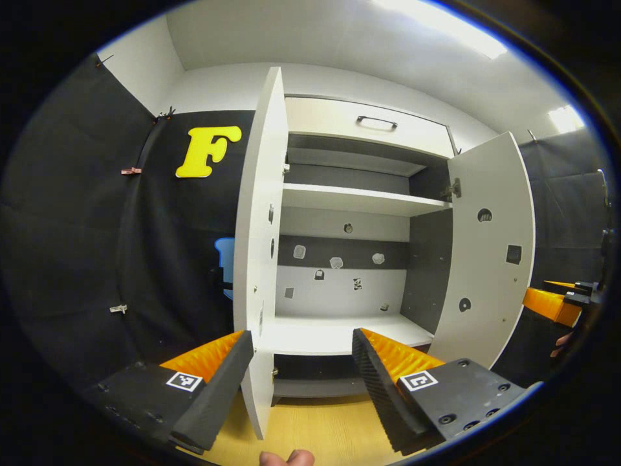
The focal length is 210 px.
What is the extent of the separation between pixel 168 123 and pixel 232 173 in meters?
0.268

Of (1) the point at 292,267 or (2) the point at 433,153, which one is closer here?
(2) the point at 433,153

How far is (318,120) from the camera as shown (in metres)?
0.215

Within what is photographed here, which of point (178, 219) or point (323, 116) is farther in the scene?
point (178, 219)

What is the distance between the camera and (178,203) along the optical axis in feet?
1.109

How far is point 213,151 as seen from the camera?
0.350 m

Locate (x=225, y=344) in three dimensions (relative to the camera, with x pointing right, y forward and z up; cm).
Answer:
(-5.1, 10.1, -7.7)

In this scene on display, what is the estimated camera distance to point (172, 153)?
34.4cm

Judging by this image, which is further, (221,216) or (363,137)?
(221,216)

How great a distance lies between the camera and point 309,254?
1.036 feet

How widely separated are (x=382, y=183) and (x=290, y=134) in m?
0.190

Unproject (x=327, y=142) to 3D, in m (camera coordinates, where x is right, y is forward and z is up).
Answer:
(0.022, 0.229, 0.124)

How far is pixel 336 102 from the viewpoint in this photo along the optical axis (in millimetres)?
220

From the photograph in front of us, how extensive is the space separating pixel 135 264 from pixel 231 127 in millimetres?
381

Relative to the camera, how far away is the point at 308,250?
1.037 feet

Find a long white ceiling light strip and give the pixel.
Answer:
(444, 29)

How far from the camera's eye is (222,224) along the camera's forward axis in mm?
345

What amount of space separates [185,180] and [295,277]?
0.299m
